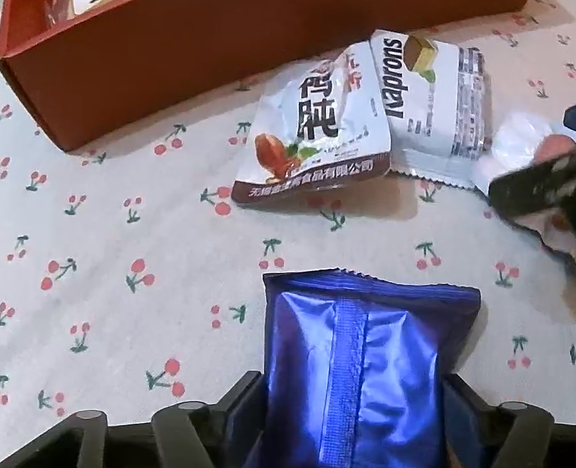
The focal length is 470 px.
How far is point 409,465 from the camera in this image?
0.124m

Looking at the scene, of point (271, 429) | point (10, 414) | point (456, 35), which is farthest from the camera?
point (456, 35)

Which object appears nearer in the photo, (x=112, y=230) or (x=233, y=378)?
(x=233, y=378)

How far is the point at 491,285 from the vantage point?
0.174 metres

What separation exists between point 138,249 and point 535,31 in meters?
0.254

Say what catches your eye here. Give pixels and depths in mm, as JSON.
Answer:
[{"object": "nut pack", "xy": [312, 134], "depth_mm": 194}, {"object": "shiny deep-blue packet", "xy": [363, 388], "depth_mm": 135}]

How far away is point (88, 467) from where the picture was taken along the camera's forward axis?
0.071 m

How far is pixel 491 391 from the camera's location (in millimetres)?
156

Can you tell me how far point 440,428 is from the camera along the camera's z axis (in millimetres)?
126

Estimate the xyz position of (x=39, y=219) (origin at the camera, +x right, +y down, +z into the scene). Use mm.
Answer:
(-120, -9, 202)

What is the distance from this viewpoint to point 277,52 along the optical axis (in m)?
0.221

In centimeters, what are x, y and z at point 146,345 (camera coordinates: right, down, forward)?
(-5.6, 4.2, 17.3)

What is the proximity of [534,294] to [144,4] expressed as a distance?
0.197 metres

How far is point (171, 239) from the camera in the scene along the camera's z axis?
19.1 cm

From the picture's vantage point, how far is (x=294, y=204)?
0.638ft

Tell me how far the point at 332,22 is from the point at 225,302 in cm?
14.3

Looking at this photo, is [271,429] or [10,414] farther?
[10,414]

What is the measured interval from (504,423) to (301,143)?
0.138 m
